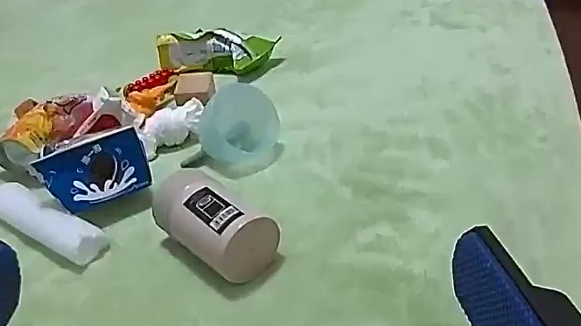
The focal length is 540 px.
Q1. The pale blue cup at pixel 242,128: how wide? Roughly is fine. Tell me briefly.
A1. 6 cm wide.

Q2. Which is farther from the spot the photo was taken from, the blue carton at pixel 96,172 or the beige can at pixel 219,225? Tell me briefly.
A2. The blue carton lies farther out.

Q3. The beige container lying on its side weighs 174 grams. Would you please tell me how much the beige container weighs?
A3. 174 grams

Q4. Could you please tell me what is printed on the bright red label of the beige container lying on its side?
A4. Its label is black, not red.

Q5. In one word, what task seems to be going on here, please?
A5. Sorting

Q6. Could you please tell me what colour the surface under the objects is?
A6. The surface is light green.

